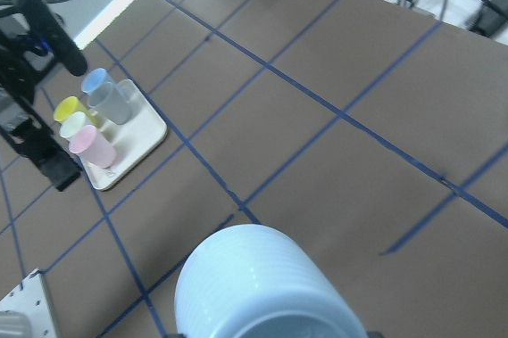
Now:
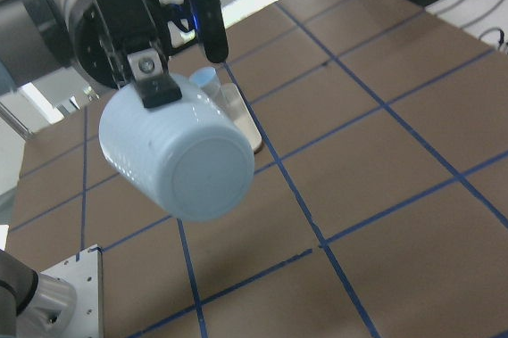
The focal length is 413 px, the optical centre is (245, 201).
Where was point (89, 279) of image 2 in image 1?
[38, 303]
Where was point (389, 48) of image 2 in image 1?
[261, 10]
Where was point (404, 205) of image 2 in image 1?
[302, 152]
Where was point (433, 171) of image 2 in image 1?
[319, 115]
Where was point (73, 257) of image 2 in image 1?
[17, 287]
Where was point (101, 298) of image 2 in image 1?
[54, 317]
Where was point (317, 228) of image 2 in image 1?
[233, 194]
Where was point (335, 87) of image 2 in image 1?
[221, 59]
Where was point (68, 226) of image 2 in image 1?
[5, 261]
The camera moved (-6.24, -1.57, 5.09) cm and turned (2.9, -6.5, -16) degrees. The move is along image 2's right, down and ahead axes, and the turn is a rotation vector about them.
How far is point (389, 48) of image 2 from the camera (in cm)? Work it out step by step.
Match in image 1: (261, 10)
Lens distortion: small
Corrected for the turn = (261, 10) rotated by (-2.9, 6.5, 16) degrees = (356, 50)
Disparity in x = 356 − 389 = -33 px
Pixels from centre = 356 − 245 = 111 px
Depth = (focal length × move right − pixels from centre × move ahead) ÷ disparity = (413 × (-6.24) − 111 × 5.09) ÷ (-33) = (-2577.12 − 564.99) ÷ (-33) = -3142.11 ÷ (-33) = 95.2 cm
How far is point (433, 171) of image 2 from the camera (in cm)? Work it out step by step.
Match in image 1: (319, 115)
Lens distortion: small
Corrected for the turn = (319, 115) rotated by (-2.9, 6.5, 16) degrees = (386, 165)
Disparity in x = 386 − 433 = -47 px
Pixels from centre = 386 − 245 = 141 px
Depth = (focal length × move right − pixels from centre × move ahead) ÷ disparity = (413 × (-6.24) − 141 × 5.09) ÷ (-47) = (-2577.12 − 717.69) ÷ (-47) = -3294.81 ÷ (-47) = 70.1 cm
